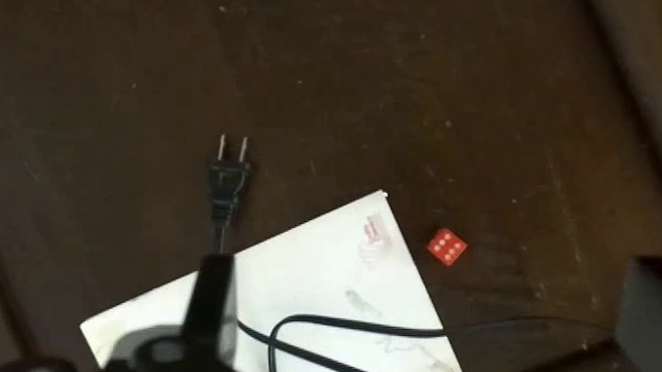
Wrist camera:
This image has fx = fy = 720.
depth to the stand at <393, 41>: 15.5in
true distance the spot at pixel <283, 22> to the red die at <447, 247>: 6.0in
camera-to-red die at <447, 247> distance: 14.9in
